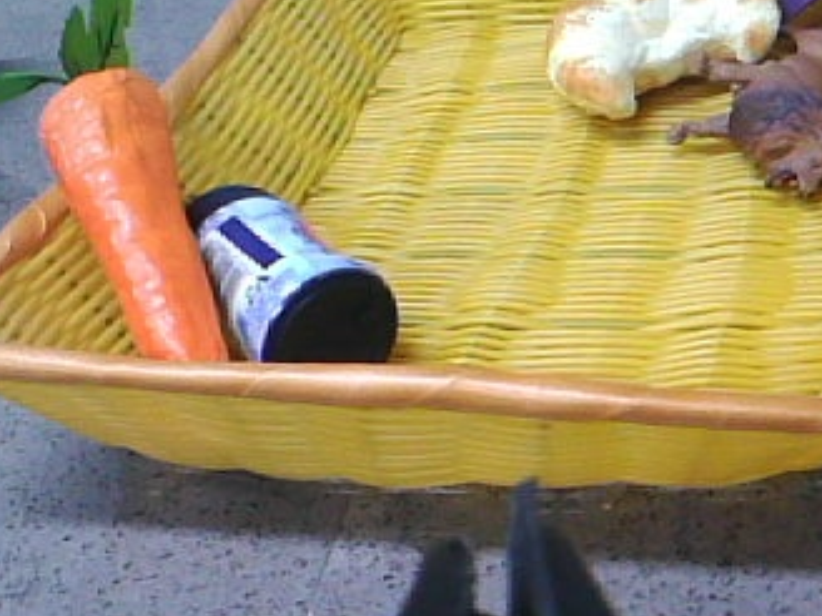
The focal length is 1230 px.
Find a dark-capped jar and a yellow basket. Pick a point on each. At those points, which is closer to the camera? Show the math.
Dark-capped jar: at (289, 284), depth ≈ 36.2 cm
Yellow basket: at (439, 399), depth ≈ 29.3 cm
Depths: 29.3 < 36.2
Closer: yellow basket
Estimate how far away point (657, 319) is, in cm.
40.9
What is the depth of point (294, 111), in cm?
52.5
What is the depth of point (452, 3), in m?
0.618
